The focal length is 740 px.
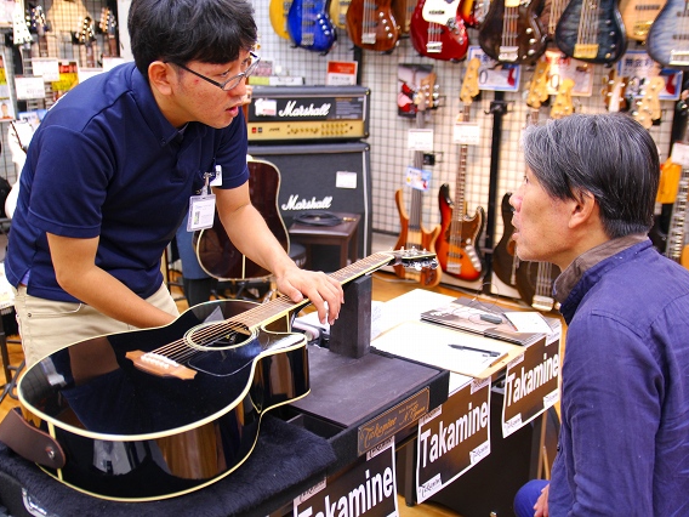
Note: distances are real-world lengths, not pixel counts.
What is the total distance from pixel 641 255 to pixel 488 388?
880 millimetres

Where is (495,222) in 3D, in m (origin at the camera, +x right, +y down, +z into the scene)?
(0.98, -0.23, 4.80)

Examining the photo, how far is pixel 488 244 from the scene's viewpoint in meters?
4.83

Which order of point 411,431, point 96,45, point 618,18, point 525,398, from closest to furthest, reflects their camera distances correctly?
point 411,431, point 525,398, point 618,18, point 96,45

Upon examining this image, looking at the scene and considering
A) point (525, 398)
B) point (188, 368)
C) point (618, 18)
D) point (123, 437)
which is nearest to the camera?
point (123, 437)

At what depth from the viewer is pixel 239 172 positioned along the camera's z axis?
6.41 feet

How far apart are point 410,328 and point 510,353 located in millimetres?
305

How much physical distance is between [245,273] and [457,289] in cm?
169

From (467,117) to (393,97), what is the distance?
66cm

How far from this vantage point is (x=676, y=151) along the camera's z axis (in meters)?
3.97

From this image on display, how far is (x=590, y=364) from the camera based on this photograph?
1.07 meters

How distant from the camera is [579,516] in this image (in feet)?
3.60

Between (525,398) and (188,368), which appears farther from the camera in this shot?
(525,398)

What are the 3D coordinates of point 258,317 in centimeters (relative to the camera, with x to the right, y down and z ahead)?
(-18, 13, 158)

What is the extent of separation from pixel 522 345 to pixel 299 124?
284 centimetres

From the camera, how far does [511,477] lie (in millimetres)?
2424

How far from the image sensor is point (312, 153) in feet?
15.2

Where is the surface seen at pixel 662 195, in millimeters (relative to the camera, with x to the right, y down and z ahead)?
(1741, -342, 4046)

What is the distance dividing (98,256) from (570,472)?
108 cm

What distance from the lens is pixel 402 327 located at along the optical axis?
220 cm

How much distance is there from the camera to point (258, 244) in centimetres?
192

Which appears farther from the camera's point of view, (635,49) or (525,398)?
(635,49)

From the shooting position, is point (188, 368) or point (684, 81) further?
point (684, 81)
